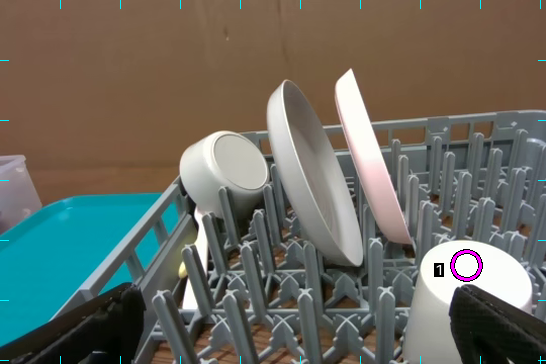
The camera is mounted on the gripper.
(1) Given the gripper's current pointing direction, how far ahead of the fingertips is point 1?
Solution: 0.082 m
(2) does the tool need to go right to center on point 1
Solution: yes
